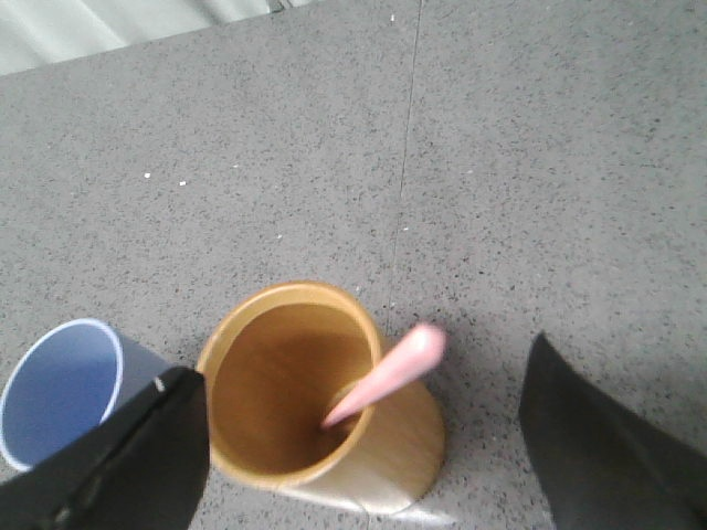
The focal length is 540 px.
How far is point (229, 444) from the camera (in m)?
0.21
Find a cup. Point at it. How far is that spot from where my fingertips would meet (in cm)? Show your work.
Where the fingertips would meet: pixel (364, 401), depth ≈ 11.7 cm
Cup: pixel (288, 352), depth ≈ 26.5 cm
Forward = object depth - fingertip depth = 26.5 - 11.7 = 14.8 cm
Right of the fingertips ≈ -3.3 cm
Down from the fingertips ≈ 1.7 cm
Total distance = √(forward² + right² + down²) = √(14.8² + (-3.3)² + 1.7²) = 15.3 cm
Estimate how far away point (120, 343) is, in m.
0.28
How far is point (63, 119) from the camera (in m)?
0.61
